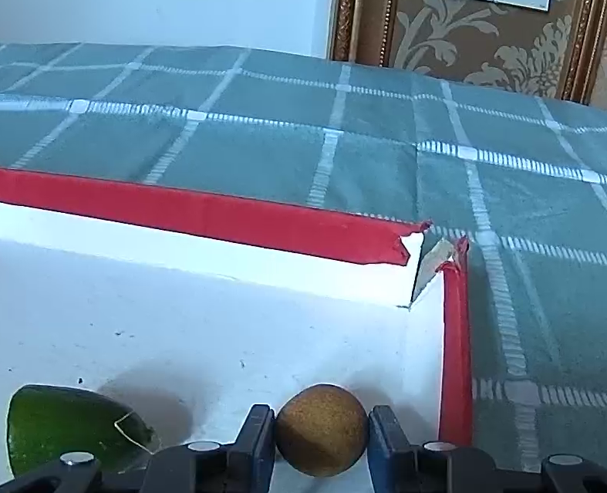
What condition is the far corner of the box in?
The corner of the box is torn and split apart.

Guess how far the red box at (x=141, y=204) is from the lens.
The red box at (x=141, y=204) appears at a camera distance of 219 millimeters.

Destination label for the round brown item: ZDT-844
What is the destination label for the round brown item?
The destination label for the round brown item is ZDT-844.

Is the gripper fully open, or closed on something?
Closed on something

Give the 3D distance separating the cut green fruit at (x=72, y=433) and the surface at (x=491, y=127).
A straight line from the cut green fruit at (x=72, y=433) to the surface at (x=491, y=127) would be 362 millimeters long.

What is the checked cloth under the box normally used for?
Covering a table or bed

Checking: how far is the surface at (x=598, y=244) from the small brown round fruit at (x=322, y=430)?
distance from the surface at (x=598, y=244) to the small brown round fruit at (x=322, y=430) is roughly 224 millimeters

